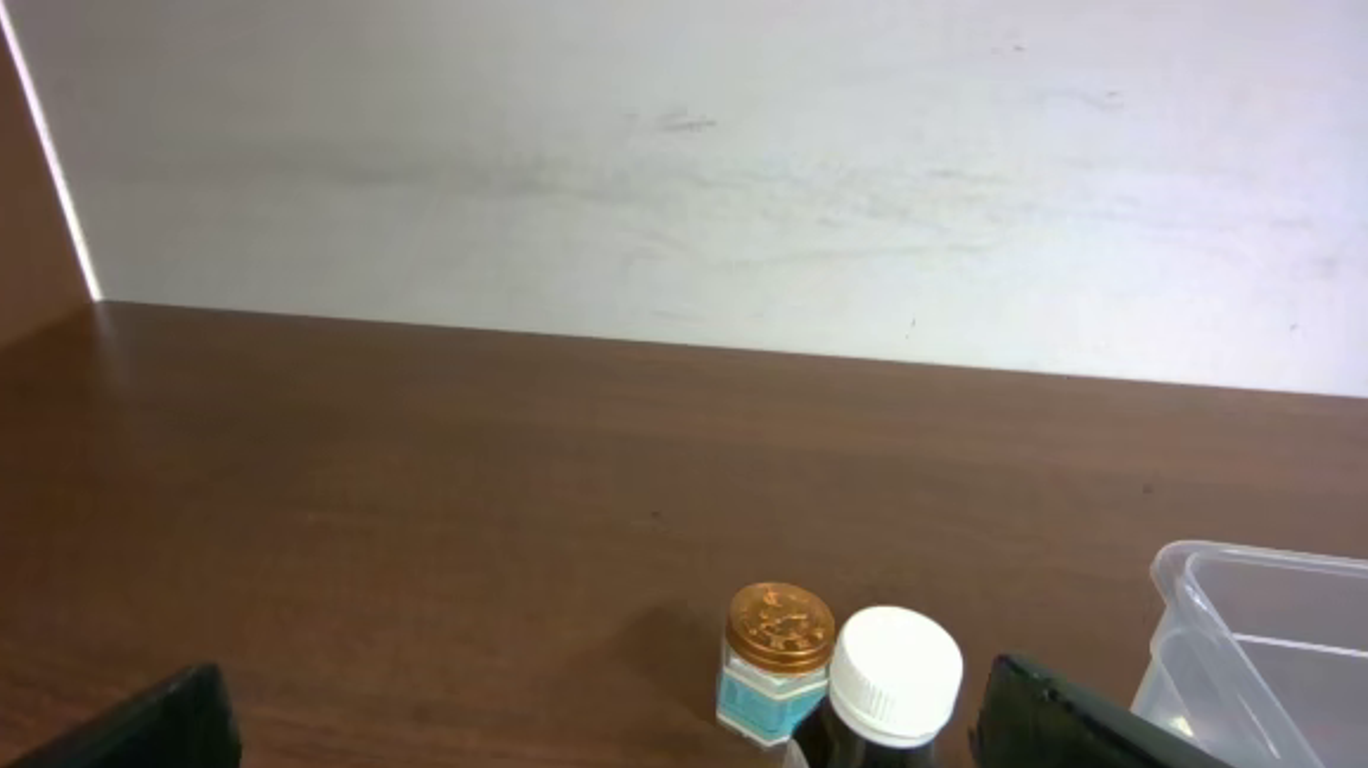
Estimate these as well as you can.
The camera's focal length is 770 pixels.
Q: Assess: is the white cap near <899, 664> narrow enough for a finger spread of 0.012 meters? Answer yes or no.
A: No.
Q: The white cap near <899, 664> is fixed in place. Closer to the camera or farther from it: which way does the container near <778, 638> have to go to reach it?
A: Closer.
